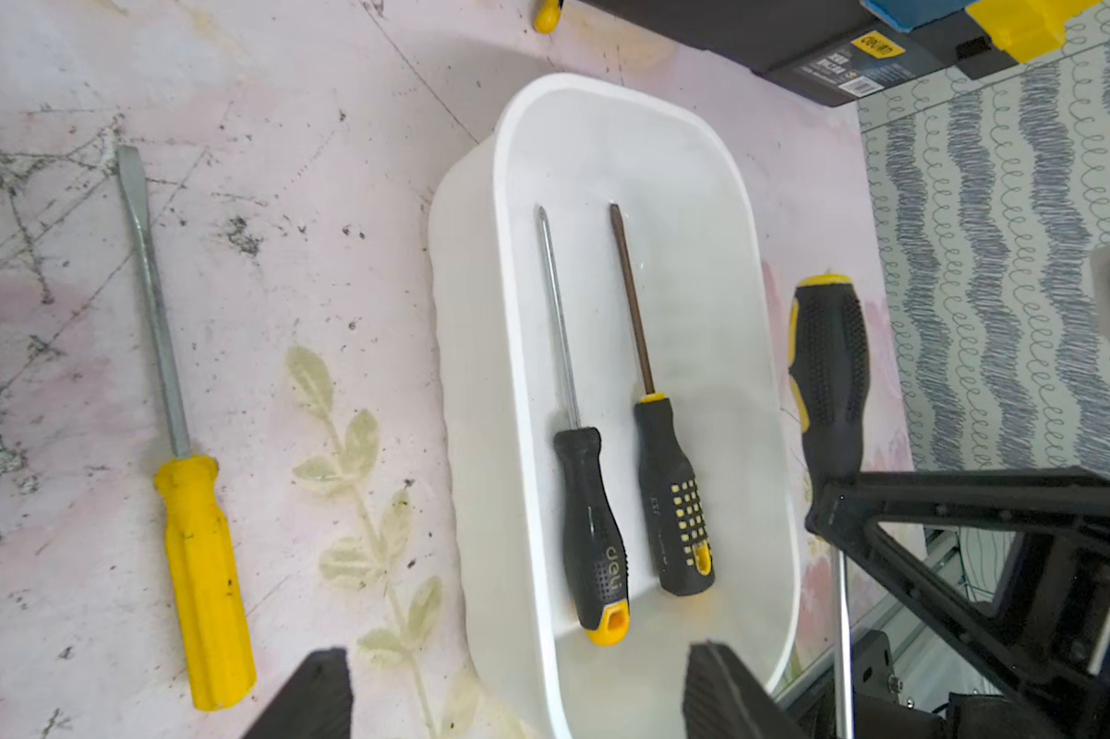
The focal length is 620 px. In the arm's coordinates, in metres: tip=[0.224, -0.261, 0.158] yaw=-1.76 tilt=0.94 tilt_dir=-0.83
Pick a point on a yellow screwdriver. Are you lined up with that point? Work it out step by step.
Yellow screwdriver: at (201, 557)
Spot straight below the gripper: (239, 581)
Gap right in the picture: about -0.016 m
Gap up in the picture: about 0.009 m
Picture right, in the arm's axes = (cos(yaw), sin(yaw)) = (cos(-1.76), sin(-1.76)) = (-0.188, -0.982)
Picture up, in the arm's axes = (-sin(yaw), cos(yaw)) = (0.982, -0.188)
Move = gap right * picture right + gap up * picture up = -0.016 * (-0.188, -0.982) + 0.009 * (0.982, -0.188) = (0.012, 0.014) m
Goal = tip + move = (0.224, -0.261) + (0.012, 0.014) = (0.236, -0.247) m
Length of the move = sqrt(0.012^2 + 0.014^2) = 0.018 m
Lined up (within 0.02 m)? 0.018 < 0.02, so yes
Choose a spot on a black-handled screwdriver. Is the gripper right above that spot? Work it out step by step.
Black-handled screwdriver: at (587, 521)
Spot straight below the gripper: (239, 581)
Gap right in the picture: about 0.140 m
Gap up in the picture: about 0.014 m
Picture right, in the arm's axes = (cos(yaw), sin(yaw)) = (cos(-1.76), sin(-1.76)) = (-0.188, -0.982)
Picture up, in the arm's axes = (-sin(yaw), cos(yaw)) = (0.982, -0.188)
Move = gap right * picture right + gap up * picture up = 0.140 * (-0.188, -0.982) + 0.014 * (0.982, -0.188) = (-0.013, -0.140) m
Goal = tip + move = (0.224, -0.261) + (-0.013, -0.140) = (0.211, -0.401) m
Length of the move = sqrt((-0.013)^2 + (-0.140)^2) = 0.141 m
Lined up (within 0.02 m)? 0.141 >= 0.02, so no
